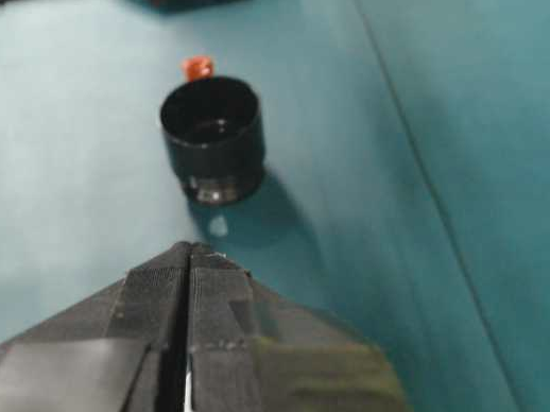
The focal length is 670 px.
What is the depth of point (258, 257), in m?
0.454
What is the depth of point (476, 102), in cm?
52.0
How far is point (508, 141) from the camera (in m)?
0.490
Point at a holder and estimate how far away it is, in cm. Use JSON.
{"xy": [212, 129], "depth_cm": 51.3}
